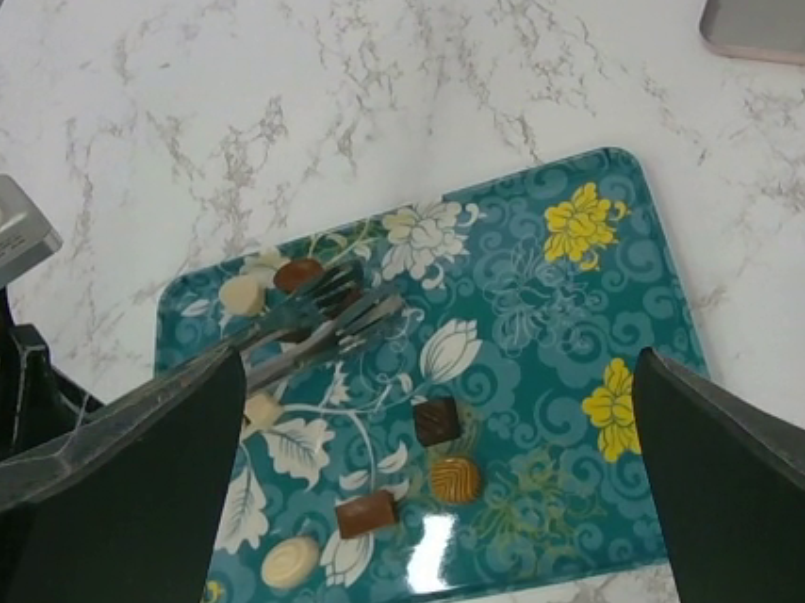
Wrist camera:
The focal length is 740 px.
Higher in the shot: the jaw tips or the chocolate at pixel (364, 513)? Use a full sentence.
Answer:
The jaw tips are higher in the shot.
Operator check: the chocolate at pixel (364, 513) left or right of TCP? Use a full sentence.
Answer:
Relative to my fingers, the chocolate at pixel (364, 513) is on my left.
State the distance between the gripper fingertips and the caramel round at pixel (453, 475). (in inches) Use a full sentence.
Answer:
The separation between the fingertips and the caramel round at pixel (453, 475) measures 12.0 inches.
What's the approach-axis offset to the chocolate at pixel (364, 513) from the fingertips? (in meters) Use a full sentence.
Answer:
The axial distance from the jaws to the chocolate at pixel (364, 513) is 0.096 meters.
